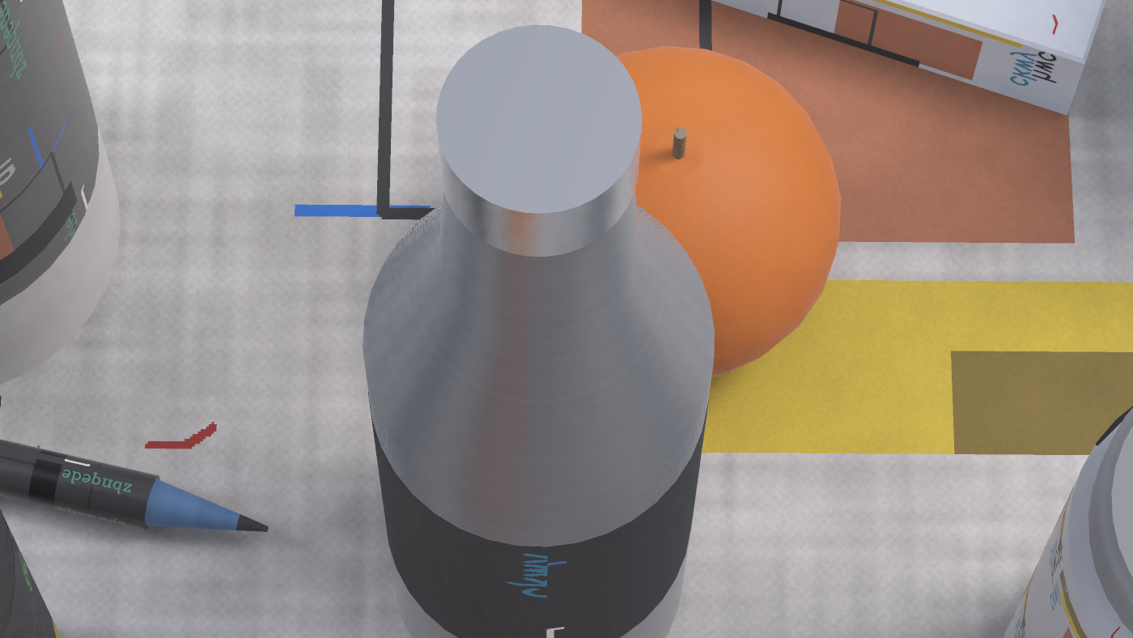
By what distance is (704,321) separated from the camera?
0.60 meters

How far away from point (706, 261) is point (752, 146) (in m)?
0.03

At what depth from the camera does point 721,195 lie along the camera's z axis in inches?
27.25

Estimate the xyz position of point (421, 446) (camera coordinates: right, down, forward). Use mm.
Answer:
(-24, 21, 589)

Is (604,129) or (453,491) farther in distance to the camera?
(453,491)

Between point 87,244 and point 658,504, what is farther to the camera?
point 87,244

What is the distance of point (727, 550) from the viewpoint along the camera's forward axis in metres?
0.73

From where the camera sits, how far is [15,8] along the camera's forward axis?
2.038 ft

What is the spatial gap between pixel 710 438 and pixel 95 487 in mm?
128

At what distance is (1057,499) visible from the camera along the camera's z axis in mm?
736

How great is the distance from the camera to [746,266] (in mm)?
695

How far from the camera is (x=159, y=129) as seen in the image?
2.506ft

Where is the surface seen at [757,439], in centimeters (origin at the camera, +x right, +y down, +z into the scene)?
(4.0, 2.5, 74.0)

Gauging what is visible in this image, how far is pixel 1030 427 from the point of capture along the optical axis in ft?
2.43

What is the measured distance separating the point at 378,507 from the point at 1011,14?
16.9cm

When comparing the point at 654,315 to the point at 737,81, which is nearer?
the point at 654,315

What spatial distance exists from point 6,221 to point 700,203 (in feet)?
0.44
